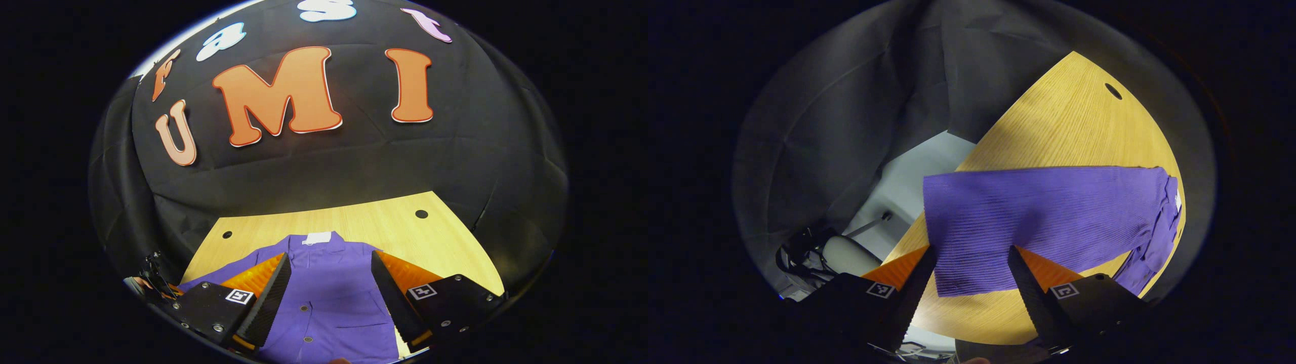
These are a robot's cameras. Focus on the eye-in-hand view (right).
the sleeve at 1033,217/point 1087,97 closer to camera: The sleeve at 1033,217
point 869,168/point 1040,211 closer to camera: Point 1040,211
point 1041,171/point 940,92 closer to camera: Point 1041,171
